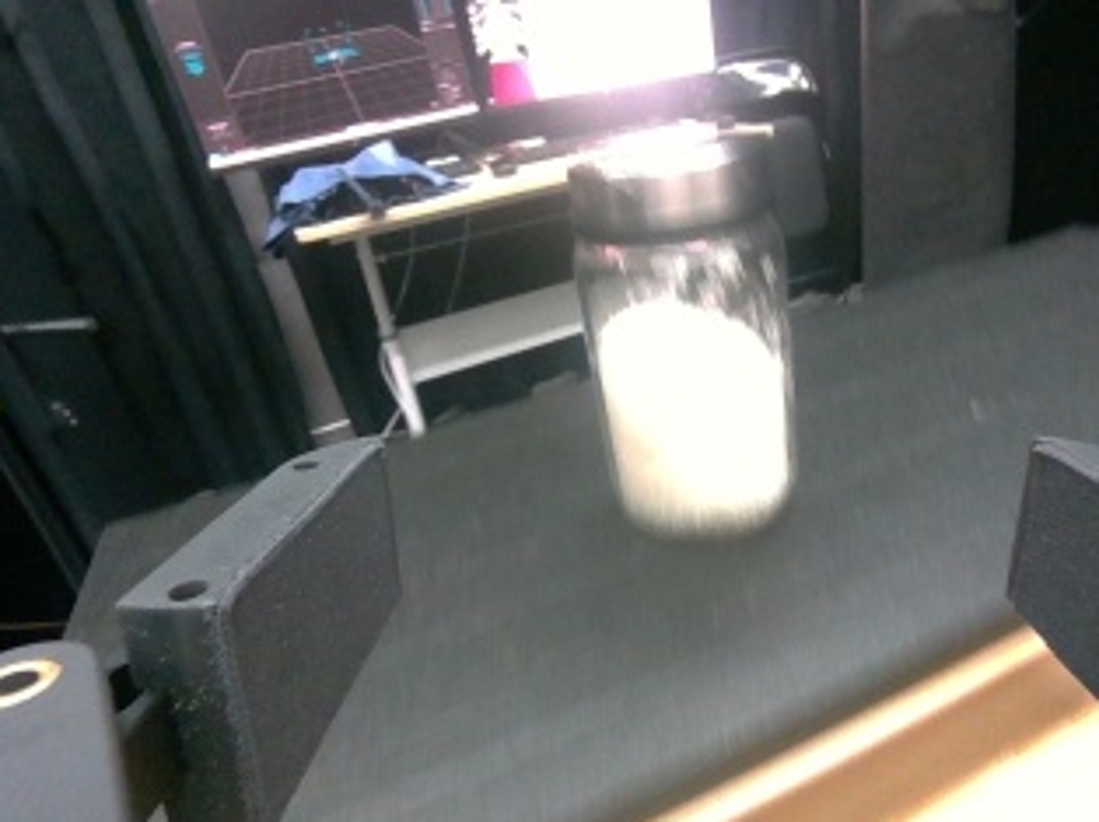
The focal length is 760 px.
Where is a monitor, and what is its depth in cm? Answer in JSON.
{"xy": [306, 78], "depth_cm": 155.0}
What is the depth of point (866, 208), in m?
1.50
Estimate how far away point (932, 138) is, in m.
1.42
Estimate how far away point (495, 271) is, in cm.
190.9
